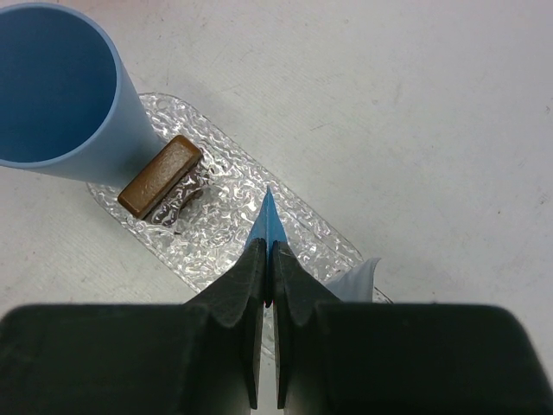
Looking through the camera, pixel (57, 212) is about 287 mm away.
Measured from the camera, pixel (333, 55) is 320 mm away.
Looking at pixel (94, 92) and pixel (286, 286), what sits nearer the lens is pixel (286, 286).
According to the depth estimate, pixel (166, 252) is 286 mm from the camera.
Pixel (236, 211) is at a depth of 291 mm.
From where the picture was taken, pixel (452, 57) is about 327 mm away.
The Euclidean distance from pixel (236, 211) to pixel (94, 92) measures 139 mm.
